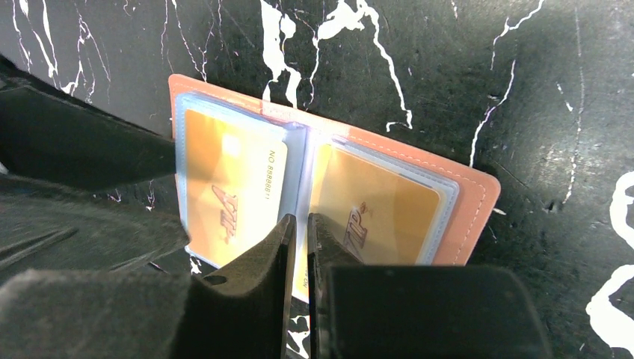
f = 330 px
is the card holder at pixel <404, 202> sitting to the right of the fingers?
a) Yes
b) No
-> a)
When the gold credit card at pixel <236, 160> is moved to the card holder at pixel <404, 202>, does it go right or left in the photo?
a) left
b) right
-> b)
